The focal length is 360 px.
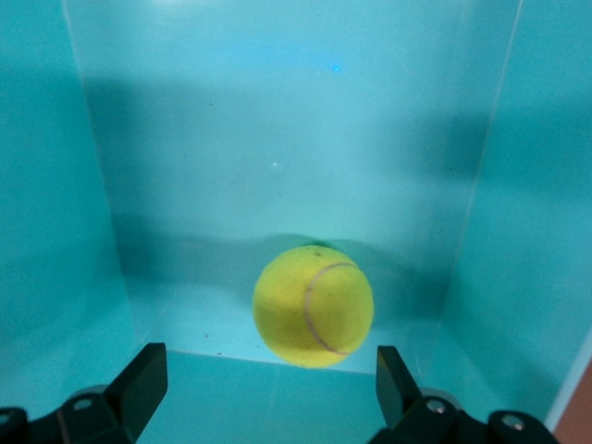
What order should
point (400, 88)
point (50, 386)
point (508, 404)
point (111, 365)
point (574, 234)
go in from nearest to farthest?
1. point (574, 234)
2. point (508, 404)
3. point (400, 88)
4. point (50, 386)
5. point (111, 365)

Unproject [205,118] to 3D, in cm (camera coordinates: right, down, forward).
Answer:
(-4.9, -5.5, 18.8)

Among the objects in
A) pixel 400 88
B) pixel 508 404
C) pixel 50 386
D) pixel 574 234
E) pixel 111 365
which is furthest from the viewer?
pixel 111 365

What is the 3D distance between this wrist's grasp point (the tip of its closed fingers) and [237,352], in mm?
105

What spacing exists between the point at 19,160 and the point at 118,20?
0.266 ft

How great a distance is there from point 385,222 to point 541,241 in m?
0.081

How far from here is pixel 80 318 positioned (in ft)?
0.686

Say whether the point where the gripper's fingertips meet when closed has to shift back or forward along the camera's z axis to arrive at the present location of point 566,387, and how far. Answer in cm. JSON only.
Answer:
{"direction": "back", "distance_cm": 4.7}

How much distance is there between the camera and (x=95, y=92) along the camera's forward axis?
7.40 inches

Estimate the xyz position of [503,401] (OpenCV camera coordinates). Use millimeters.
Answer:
(86, 75, 148)

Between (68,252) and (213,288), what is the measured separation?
0.279 ft

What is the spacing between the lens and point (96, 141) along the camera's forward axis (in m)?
0.200

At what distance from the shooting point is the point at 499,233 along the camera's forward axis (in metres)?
0.160

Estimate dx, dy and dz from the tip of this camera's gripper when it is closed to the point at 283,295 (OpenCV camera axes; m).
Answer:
(0.004, -0.025, 0.007)

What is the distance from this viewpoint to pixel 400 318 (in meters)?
0.228

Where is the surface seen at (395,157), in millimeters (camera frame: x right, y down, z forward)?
(50, -34, 185)

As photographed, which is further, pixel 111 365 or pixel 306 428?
pixel 111 365

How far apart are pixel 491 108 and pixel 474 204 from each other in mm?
48

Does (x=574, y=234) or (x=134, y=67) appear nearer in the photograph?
(x=574, y=234)

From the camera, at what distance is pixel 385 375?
13.2 cm

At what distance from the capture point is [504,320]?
0.152 metres

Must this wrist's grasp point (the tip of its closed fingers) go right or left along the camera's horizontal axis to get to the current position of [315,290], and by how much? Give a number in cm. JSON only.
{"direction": "right", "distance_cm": 1.9}

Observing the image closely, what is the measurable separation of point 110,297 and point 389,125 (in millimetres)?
201

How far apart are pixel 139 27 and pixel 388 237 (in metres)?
0.169

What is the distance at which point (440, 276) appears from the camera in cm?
21.1

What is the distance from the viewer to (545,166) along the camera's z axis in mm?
132

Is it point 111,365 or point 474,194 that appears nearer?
point 474,194
